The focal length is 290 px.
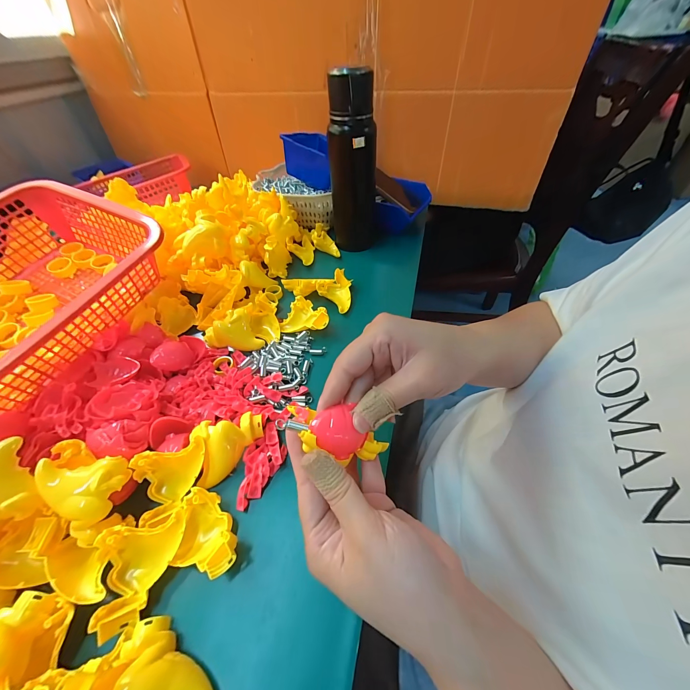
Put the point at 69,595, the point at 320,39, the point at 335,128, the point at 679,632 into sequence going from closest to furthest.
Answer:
the point at 679,632, the point at 69,595, the point at 335,128, the point at 320,39

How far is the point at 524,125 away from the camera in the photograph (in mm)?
516

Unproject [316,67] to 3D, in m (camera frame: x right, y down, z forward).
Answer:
(-0.062, -0.616, 0.644)

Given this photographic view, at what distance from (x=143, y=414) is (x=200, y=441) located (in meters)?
0.061

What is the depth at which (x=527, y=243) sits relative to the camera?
1335 millimetres

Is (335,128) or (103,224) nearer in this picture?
(103,224)

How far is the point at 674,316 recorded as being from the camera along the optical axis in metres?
0.187

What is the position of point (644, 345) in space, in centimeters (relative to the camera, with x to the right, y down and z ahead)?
(20.1, 0.0, 19.4)

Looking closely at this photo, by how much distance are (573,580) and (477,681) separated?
9.0cm

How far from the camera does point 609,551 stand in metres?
0.171

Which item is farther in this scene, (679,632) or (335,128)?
(335,128)

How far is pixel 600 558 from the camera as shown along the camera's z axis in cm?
17.4

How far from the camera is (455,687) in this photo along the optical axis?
0.465ft

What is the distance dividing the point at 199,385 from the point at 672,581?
386 mm

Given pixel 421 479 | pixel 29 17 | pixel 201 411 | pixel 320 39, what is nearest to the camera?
pixel 201 411

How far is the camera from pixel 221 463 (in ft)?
0.901

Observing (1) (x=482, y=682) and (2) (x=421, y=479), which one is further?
(2) (x=421, y=479)

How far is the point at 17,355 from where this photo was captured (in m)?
0.244

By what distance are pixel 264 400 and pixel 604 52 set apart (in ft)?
4.110

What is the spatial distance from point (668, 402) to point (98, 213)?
0.542 m

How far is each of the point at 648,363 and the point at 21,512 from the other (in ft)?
1.485

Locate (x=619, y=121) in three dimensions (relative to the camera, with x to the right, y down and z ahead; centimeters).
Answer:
(66.7, -54.4, 70.5)

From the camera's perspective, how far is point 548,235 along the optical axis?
83.3 cm
